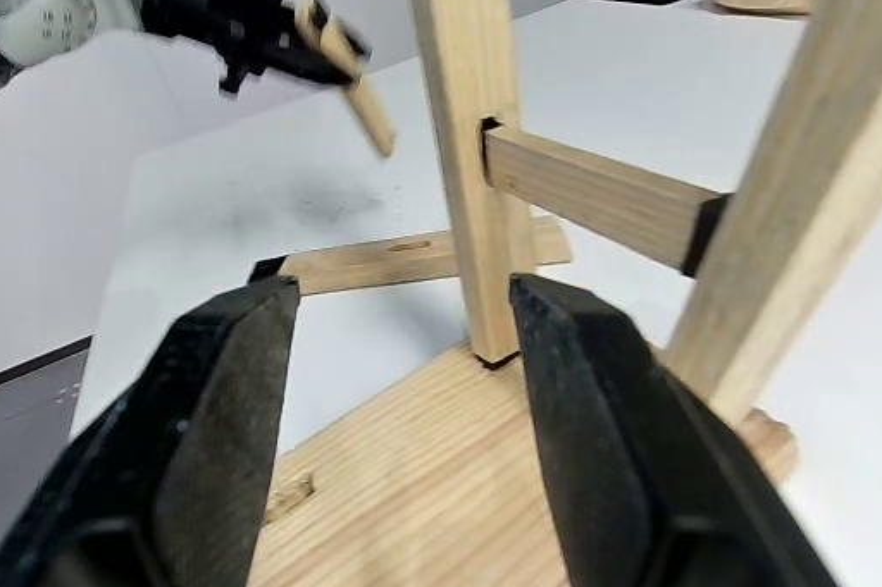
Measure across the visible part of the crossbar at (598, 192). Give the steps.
True size ≈ 2.4 cm
Opposite edges: (587, 228), (609, 157)
Size in the image = √((609 - 587)² + (228 - 157)²) = 74 px
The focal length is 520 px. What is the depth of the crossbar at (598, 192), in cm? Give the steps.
Depth = focal length · true size / size in the image = 520 · 2.4 / 74 = 16.9 cm
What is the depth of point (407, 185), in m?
0.474
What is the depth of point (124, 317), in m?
0.422
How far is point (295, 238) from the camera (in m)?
0.449
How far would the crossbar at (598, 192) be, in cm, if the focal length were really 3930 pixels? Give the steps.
Depth = focal length · true size / size in the image = 3930 · 2.4 / 74 = 127.5 cm
